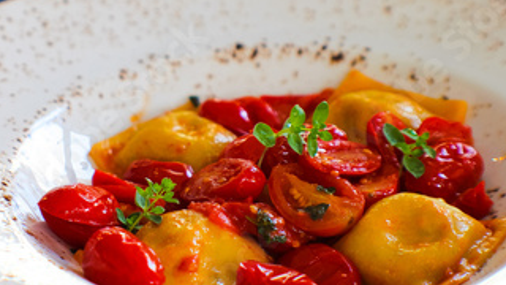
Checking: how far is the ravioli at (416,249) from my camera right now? Roughly 39.7 cm
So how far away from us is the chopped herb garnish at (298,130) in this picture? Roughly 41.5 cm
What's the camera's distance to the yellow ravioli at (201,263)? Roughly 39.4 cm
